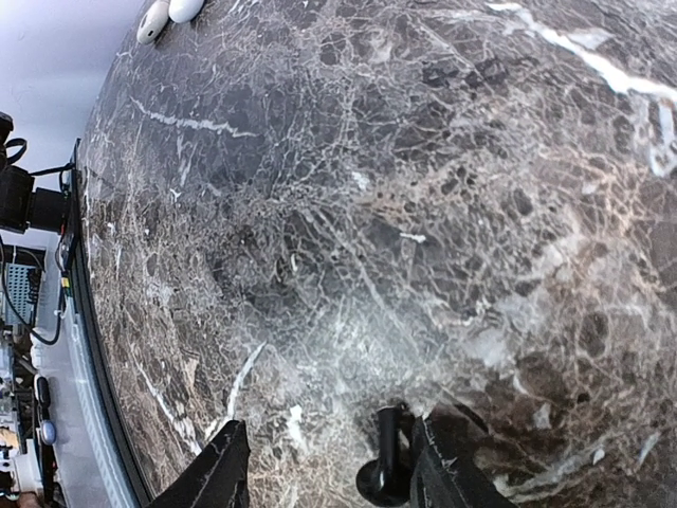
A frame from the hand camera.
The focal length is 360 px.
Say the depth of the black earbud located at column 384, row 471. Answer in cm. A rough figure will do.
It's 9 cm away.
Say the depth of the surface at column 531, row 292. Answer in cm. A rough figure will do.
It's 8 cm away.
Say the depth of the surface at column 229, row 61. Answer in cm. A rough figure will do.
It's 20 cm away.
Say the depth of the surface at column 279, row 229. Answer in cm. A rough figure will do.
It's 15 cm away.
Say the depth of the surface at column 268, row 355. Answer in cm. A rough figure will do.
It's 14 cm away.
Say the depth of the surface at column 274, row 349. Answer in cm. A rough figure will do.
It's 14 cm away.
